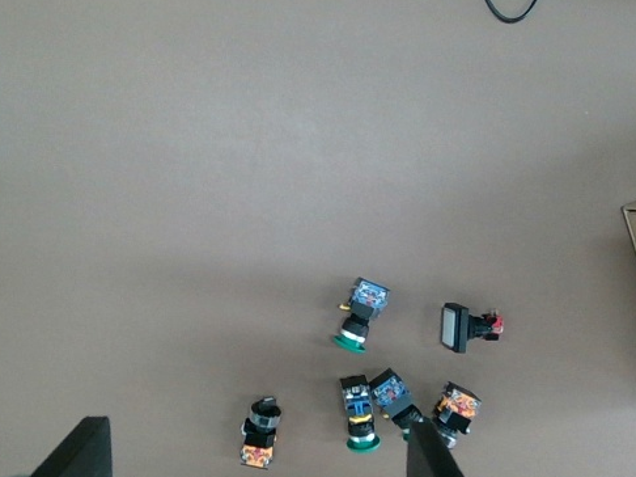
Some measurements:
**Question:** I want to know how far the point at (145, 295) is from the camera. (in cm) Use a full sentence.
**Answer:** The camera is separated from the point at (145, 295) by 57.1 centimetres.

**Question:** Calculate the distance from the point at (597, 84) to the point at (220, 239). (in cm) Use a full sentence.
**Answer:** The direct distance between the point at (597, 84) and the point at (220, 239) works out to 45.5 centimetres.

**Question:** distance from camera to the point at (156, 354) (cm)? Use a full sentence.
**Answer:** As far as I can tell, the point at (156, 354) is 57.7 centimetres from the camera.

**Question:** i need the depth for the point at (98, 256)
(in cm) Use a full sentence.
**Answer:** The camera is separated from the point at (98, 256) by 56.4 centimetres.

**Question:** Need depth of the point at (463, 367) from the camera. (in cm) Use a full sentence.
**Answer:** Relative to the camera, the point at (463, 367) sits at a depth of 59.6 centimetres.

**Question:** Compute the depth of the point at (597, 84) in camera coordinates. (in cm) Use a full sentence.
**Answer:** From the lens, the point at (597, 84) is about 57.6 centimetres away.

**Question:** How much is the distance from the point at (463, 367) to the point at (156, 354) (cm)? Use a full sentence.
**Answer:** The point at (156, 354) lies at a distance from the point at (463, 367) of about 35.9 centimetres.

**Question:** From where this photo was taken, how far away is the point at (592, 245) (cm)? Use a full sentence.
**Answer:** The point at (592, 245) is at a depth of 59.1 centimetres.

